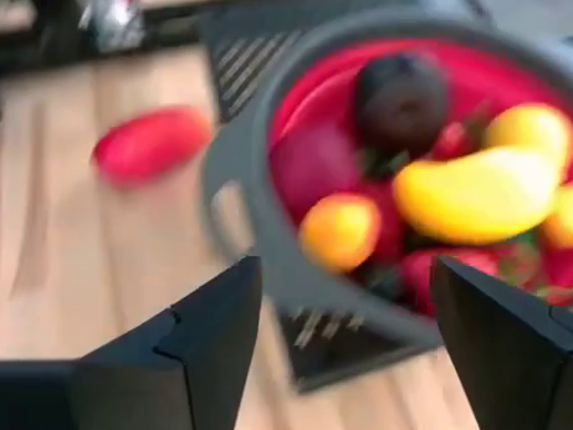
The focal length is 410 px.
Q: After giving the photo a quarter turn to the right, is the gripper above or below the red strawberry located at x=157, y=141?
A: below
Q: If paint floods the photo upward from the bottom, does the red strawberry located at x=157, y=141 stay clear of it longer than the orange fruit located at x=341, y=223?
A: yes
Q: Ignoring the half of the frame that the red strawberry located at x=157, y=141 is missing from, which half remains to look at, right or left?
A: left
Q: With only the camera's flash lighting them and equally reflective surfaces, which should I tell someone will look dimmer, the red strawberry located at x=157, y=141 or the orange fruit located at x=341, y=223?
A: the red strawberry
